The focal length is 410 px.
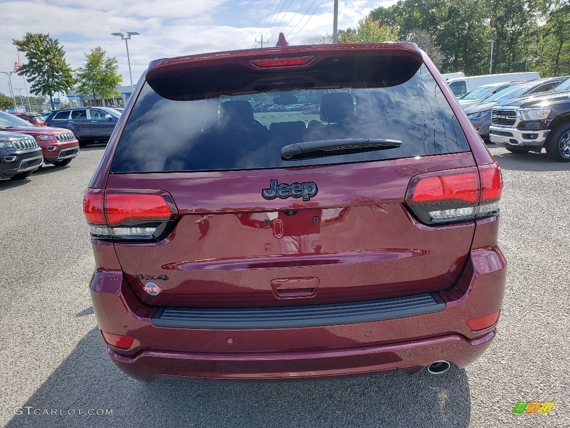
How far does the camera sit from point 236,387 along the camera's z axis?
253 centimetres

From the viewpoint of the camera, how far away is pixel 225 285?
1845mm

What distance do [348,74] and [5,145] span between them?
32.7 feet

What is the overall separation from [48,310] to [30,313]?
0.47ft

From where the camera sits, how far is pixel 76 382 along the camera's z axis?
264 cm

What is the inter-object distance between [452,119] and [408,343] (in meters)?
1.04

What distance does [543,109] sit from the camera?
8797mm

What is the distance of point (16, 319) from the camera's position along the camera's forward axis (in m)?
3.55

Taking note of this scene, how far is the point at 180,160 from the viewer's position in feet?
6.05

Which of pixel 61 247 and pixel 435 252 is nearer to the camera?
pixel 435 252

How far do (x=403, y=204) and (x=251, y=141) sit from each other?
2.36 ft

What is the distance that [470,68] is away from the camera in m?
64.6

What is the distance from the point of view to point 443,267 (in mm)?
1853

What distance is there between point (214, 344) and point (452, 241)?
114cm

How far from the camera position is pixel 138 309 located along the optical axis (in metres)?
1.89

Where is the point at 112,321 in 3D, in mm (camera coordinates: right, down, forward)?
(-793, 493, 1906)

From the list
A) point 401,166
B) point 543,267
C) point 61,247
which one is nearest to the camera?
point 401,166

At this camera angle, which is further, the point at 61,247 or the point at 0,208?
the point at 0,208

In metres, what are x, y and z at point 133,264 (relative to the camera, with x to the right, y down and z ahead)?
(-0.68, 0.23, 1.86)

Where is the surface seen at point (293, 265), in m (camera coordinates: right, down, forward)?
(0.04, 0.22, 1.80)

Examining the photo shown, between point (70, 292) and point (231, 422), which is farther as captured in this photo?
point (70, 292)

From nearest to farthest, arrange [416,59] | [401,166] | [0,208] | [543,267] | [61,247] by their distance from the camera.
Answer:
[401,166] < [416,59] < [543,267] < [61,247] < [0,208]

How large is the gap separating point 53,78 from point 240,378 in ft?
161
